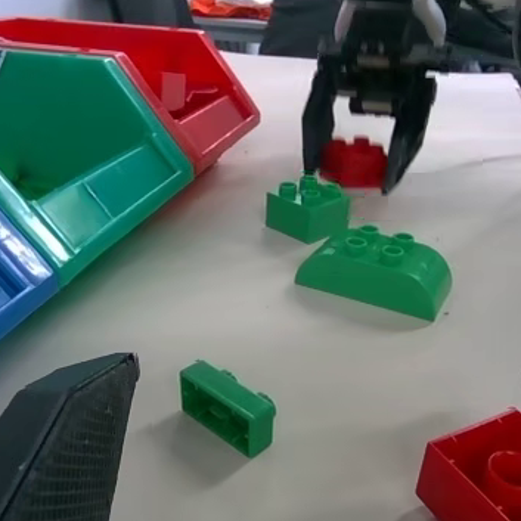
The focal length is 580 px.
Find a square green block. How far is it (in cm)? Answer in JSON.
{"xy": [309, 211], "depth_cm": 28.7}
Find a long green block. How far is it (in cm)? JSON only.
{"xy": [108, 176], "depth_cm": 24.2}
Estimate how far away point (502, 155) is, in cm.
43.7
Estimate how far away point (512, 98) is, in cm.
62.9
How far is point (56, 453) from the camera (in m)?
0.068
